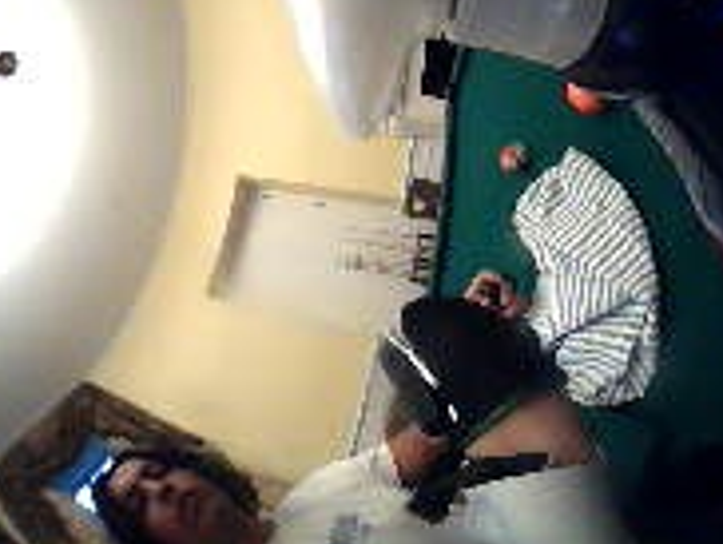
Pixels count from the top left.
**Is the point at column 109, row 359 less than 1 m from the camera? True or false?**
False

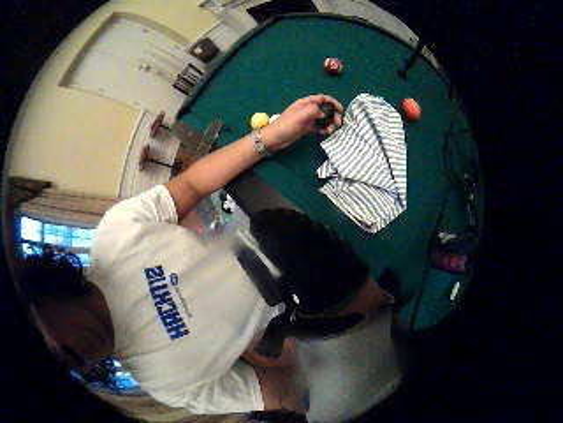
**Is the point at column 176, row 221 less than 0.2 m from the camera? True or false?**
False

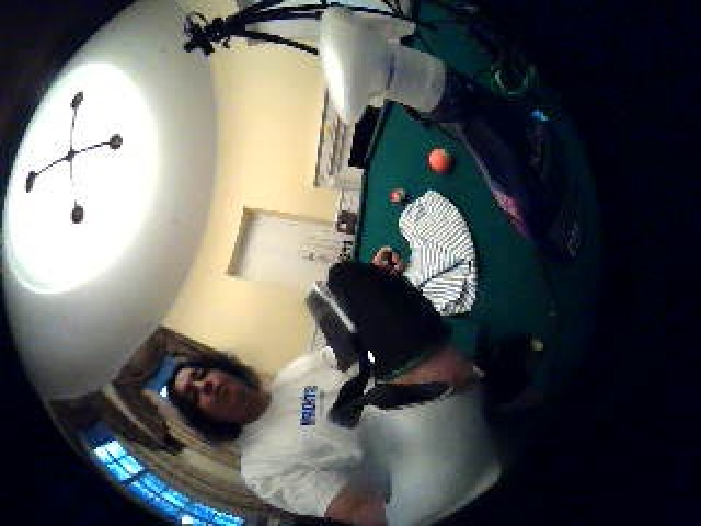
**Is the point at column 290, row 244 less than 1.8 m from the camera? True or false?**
False

